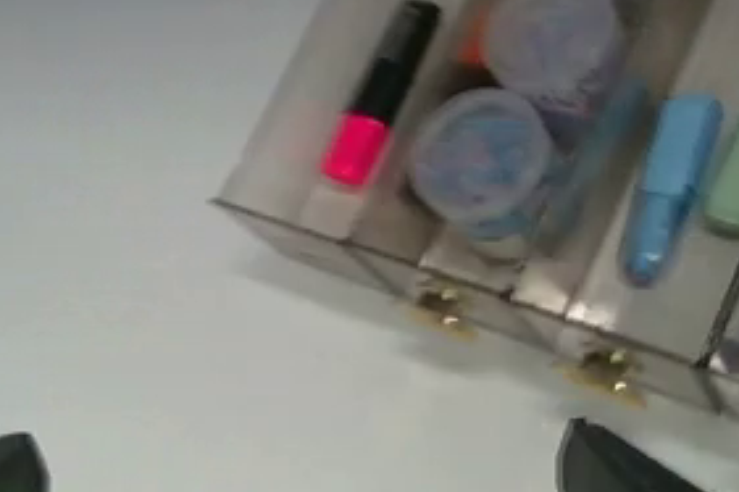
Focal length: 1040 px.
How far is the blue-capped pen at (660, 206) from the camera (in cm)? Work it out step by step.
Actual size ≈ 8.6 cm
Endpoints: (636, 282), (698, 94)
Apparent size = √((698 − 636)² + (282 − 94)²) = 198 px
Distance = focal length × actual size / apparent size = 1040 × 8.6 / 198 = 45.2 cm
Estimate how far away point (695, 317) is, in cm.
42.4
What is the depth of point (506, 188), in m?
0.43
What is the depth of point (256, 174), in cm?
55.2
